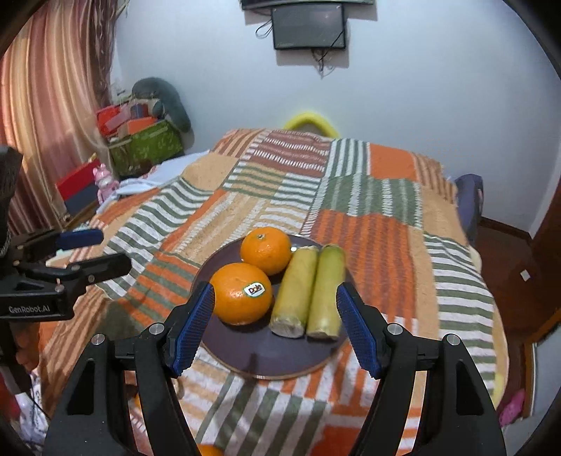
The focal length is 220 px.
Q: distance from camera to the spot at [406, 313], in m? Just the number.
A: 0.215
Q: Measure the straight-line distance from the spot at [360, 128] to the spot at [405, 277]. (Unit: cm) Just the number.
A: 114.1
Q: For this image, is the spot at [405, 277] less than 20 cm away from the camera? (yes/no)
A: No.
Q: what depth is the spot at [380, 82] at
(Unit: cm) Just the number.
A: 87.4
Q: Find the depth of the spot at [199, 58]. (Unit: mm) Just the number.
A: 1052
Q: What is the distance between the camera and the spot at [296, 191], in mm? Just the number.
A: 428
